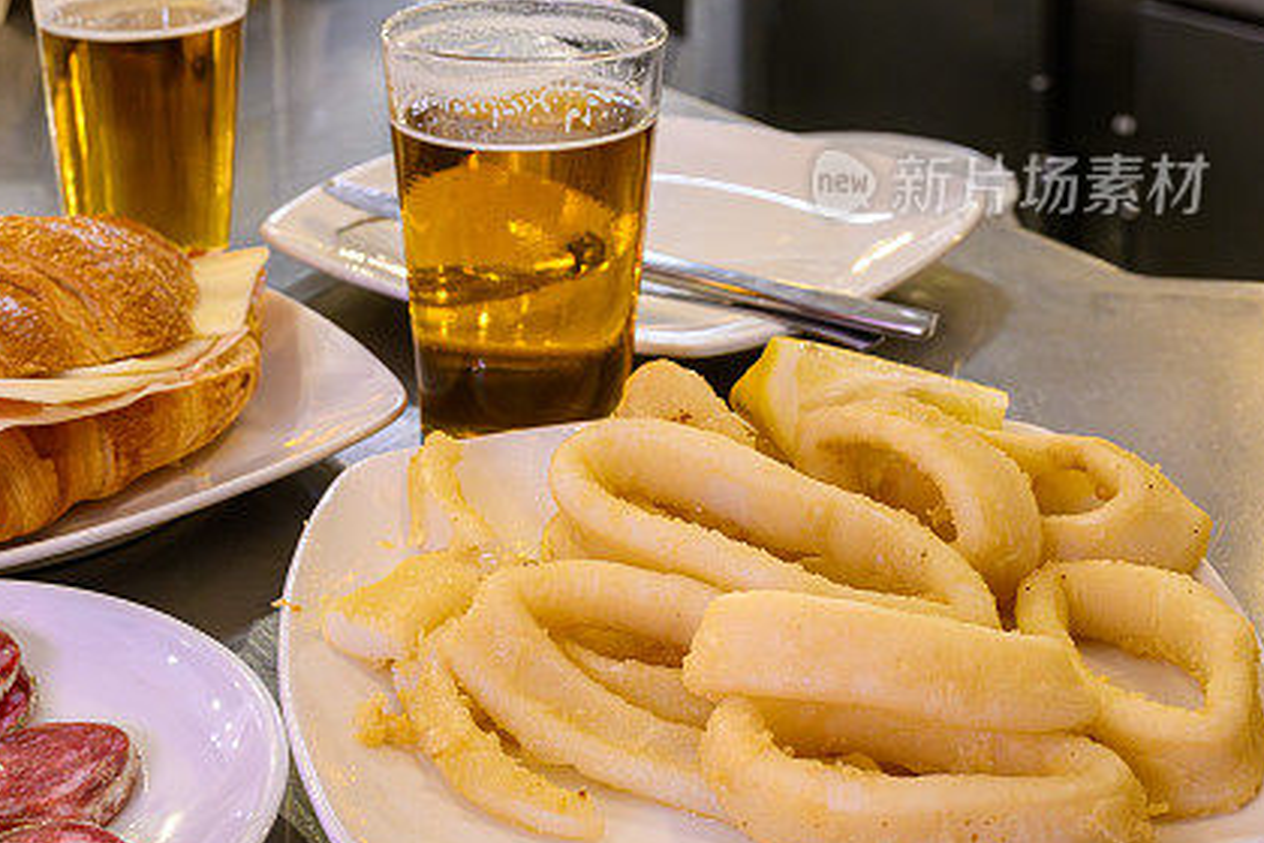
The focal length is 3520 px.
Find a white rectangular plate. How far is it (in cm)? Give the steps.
Position in the image: (723, 221)
Opposite edges: (272, 245), (1006, 203)
Size in pixels = √((1006 − 272)² + (245 − 203)²) = 735 px
Actual size ≈ 22.8 cm
Depth = focal length × actual size ÷ size in pixels = 3520 × 22.8 ÷ 735 = 109.2 cm
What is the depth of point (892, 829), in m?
0.71
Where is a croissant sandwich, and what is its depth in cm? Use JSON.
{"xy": [1, 380], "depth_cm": 85.0}
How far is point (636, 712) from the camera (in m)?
0.75
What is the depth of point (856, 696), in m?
0.71
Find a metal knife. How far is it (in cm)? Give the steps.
Position in the image: (711, 284)
Opposite edges: (320, 188), (934, 326)
Size in pixels = √((934 − 320)² + (326 − 188)²) = 629 px
Actual size ≈ 17.6 cm
Depth = focal length × actual size ÷ size in pixels = 3520 × 17.6 ÷ 629 = 98.5 cm
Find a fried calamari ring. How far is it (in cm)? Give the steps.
Position in the image: (925, 805)
Opposite edges: (714, 787), (1148, 823)
Size in pixels = √((1148 − 714)² + (823 − 787)²) = 435 px
Actual size ≈ 8.8 cm
Depth = focal length × actual size ÷ size in pixels = 3520 × 8.8 ÷ 435 = 71.2 cm
